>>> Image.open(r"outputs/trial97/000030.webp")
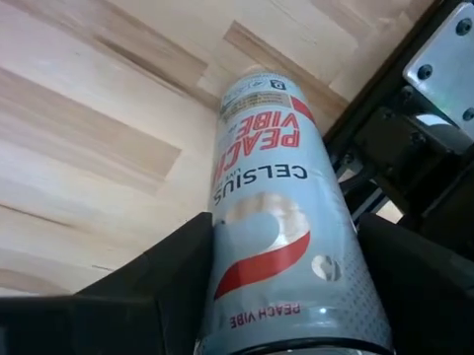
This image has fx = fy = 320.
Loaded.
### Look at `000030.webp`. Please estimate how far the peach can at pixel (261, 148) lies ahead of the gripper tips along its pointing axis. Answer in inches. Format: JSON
{"result_in": 1.0}

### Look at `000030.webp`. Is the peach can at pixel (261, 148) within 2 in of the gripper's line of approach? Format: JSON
{"result": true}

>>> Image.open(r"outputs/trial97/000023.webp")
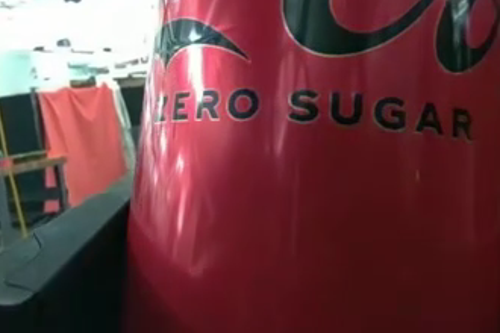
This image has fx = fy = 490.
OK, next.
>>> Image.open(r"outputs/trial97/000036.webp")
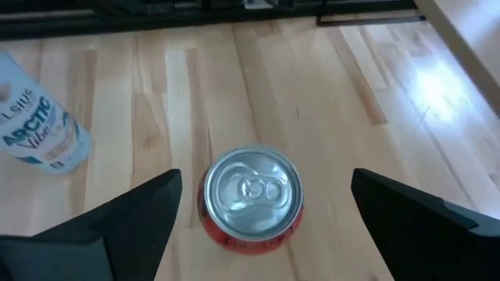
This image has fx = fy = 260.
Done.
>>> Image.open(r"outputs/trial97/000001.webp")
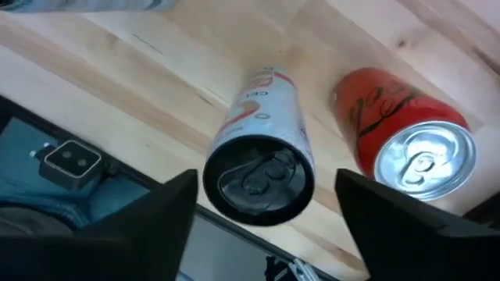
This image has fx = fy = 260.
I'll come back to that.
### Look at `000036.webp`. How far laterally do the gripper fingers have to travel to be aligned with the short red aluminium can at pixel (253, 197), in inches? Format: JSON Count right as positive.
{"right_in": -0.3}

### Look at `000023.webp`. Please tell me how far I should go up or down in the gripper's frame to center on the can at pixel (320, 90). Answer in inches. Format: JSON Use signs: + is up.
{"up_in": 1.4}

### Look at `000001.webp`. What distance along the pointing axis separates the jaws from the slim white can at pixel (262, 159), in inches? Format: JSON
{"result_in": 0.5}

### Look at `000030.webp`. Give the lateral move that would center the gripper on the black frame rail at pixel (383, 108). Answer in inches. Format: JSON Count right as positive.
{"right_in": 2.4}

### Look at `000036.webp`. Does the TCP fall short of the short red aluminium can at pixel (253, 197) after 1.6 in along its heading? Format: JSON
{"result": false}

